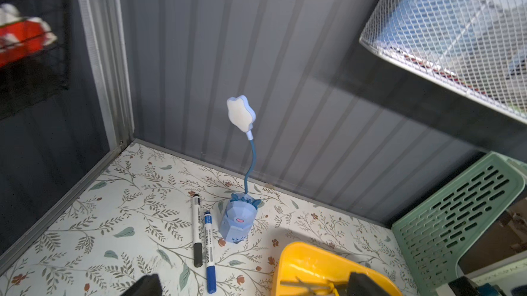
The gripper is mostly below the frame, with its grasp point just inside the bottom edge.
The yellow box at pixel x=307, y=263, relative to the gripper: left side or right side? Tell me briefly.
My answer: right.
How far is the yellow box at pixel x=307, y=263 in front of your fingers, counting only the gripper's forward direction? Measure in m. Tell me briefly.
0.205 metres forward.
